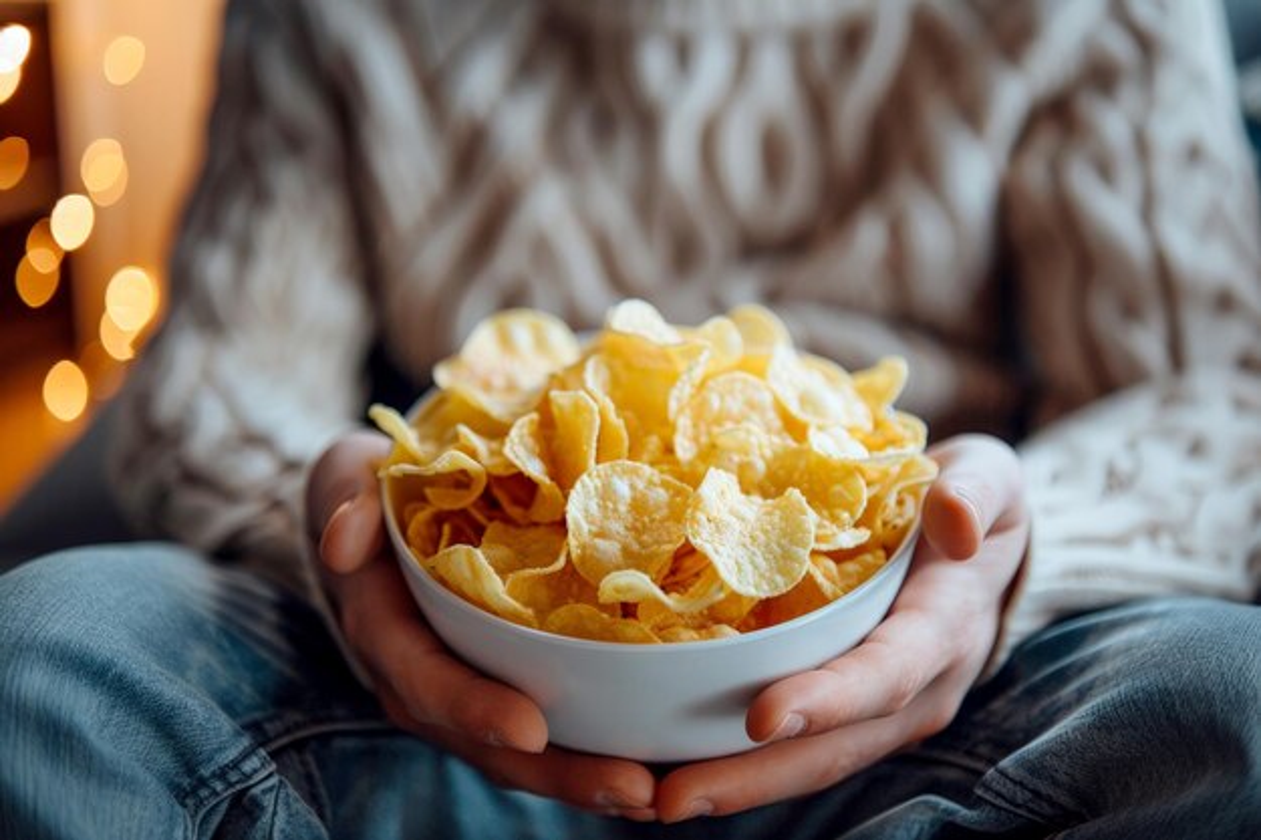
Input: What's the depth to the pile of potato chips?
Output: Roughly 58.5 centimetres
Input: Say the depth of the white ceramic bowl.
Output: Roughly 56.8 centimetres
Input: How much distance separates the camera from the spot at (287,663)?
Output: Roughly 70.1 centimetres
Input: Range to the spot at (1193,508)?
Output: Roughly 76.0 centimetres
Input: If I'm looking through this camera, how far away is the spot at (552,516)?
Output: Roughly 59.0 centimetres
